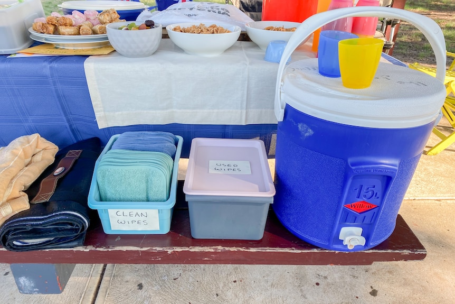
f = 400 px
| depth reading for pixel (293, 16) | 1250 millimeters. |
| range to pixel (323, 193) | 797 millimeters. |
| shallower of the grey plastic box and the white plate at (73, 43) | The grey plastic box. |
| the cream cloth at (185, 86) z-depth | 994 millimeters. |
